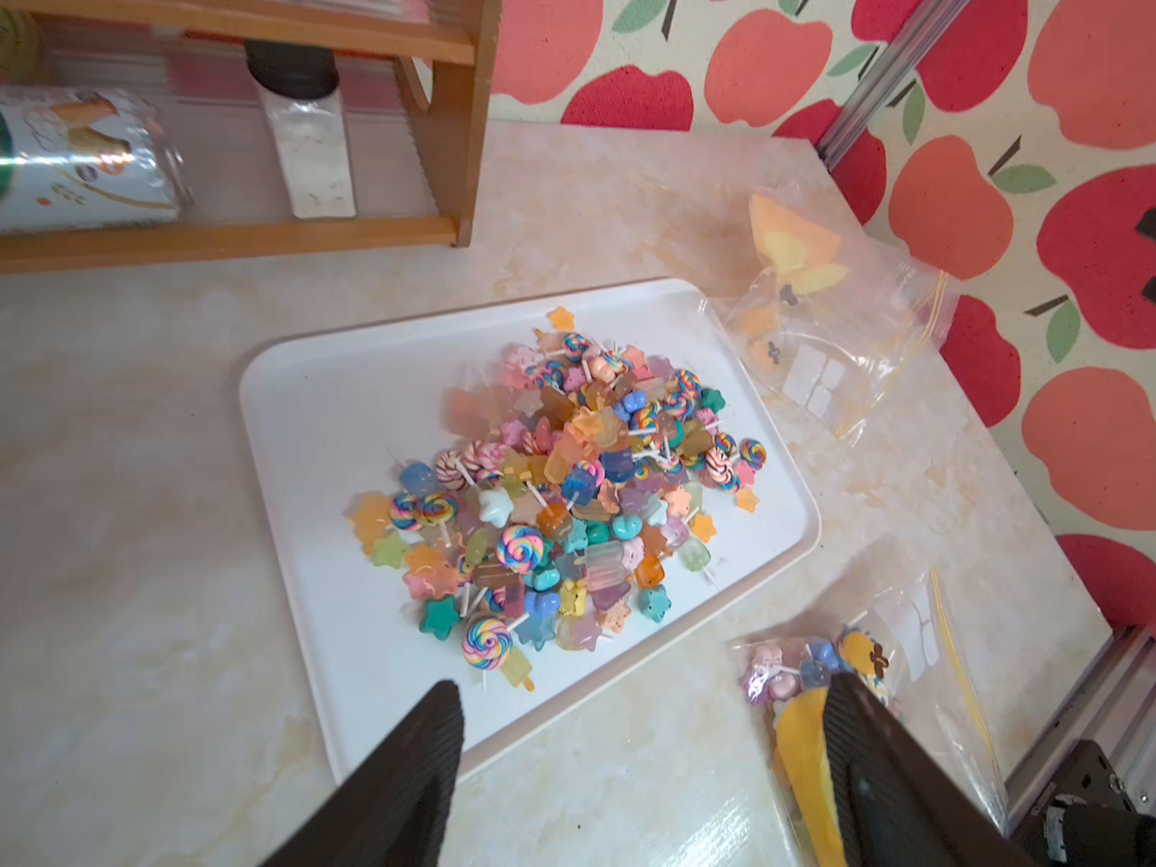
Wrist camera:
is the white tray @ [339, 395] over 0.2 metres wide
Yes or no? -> yes
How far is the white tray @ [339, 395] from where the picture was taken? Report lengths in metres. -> roughly 0.320 metres
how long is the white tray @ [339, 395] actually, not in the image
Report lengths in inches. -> roughly 15.1 inches
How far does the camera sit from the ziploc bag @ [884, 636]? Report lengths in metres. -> roughly 0.366 metres
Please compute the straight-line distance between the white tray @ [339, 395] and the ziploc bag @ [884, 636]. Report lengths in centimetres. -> roughly 42.1 centimetres
